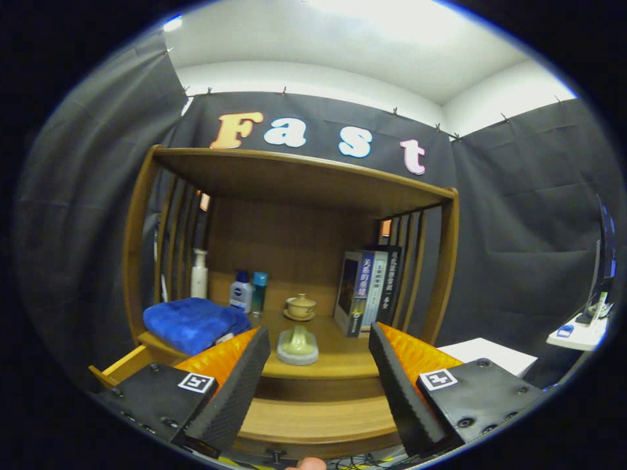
3D distance between pixel <409, 157> and pixel <355, 173> (metres): 1.205
deeper of pixel <262, 234> and pixel <198, 258>: pixel <262, 234>
pixel <262, 234> to pixel <398, 296> dist (metres): 0.441
